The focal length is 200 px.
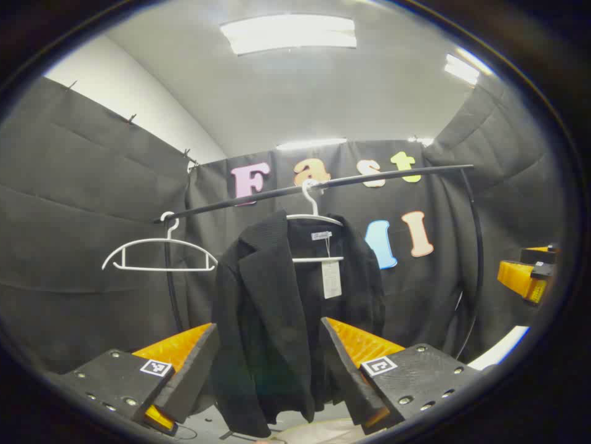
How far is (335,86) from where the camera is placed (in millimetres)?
1653

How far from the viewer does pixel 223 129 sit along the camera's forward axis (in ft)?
7.21

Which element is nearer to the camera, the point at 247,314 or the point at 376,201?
the point at 247,314

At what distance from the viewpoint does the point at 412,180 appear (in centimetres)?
108.4

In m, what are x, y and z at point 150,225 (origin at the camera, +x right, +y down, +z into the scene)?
(-0.814, 0.020, 0.897)

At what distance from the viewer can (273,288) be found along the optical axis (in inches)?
11.27

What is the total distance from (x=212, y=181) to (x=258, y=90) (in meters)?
1.37

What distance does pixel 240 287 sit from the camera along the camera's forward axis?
0.937 feet

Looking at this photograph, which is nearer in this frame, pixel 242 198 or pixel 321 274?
pixel 321 274

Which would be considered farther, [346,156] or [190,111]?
[190,111]

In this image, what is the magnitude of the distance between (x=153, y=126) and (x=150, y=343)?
1.81m

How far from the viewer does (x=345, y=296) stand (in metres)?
0.42

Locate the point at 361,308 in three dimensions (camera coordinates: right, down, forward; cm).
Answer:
(15.9, 22.1, 39.6)

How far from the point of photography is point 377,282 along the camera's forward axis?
1.403 ft

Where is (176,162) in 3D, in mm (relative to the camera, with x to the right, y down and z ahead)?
(-857, -507, 1194)

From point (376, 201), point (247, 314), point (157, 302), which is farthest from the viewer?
point (376, 201)

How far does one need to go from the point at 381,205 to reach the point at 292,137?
6.387 feet

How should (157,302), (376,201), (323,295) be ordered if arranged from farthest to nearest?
(376,201)
(157,302)
(323,295)

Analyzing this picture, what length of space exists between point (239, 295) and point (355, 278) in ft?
0.87

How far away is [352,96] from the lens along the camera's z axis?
1.77 m

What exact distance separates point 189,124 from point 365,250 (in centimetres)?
224.5

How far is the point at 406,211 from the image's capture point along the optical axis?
1036mm

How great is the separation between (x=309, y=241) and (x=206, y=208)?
302 millimetres
